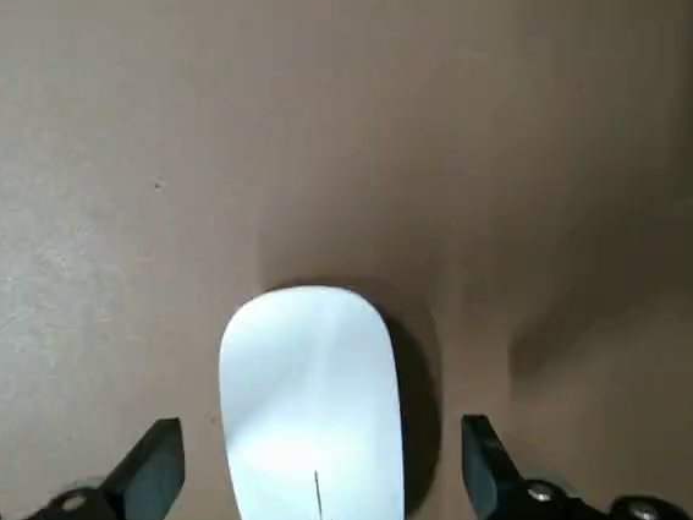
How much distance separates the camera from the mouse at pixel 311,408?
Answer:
15.2 cm.
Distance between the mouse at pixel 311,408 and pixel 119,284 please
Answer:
7.6 cm.
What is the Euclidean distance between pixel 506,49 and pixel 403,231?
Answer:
6.3 cm.
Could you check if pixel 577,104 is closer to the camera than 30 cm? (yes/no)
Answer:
Yes.
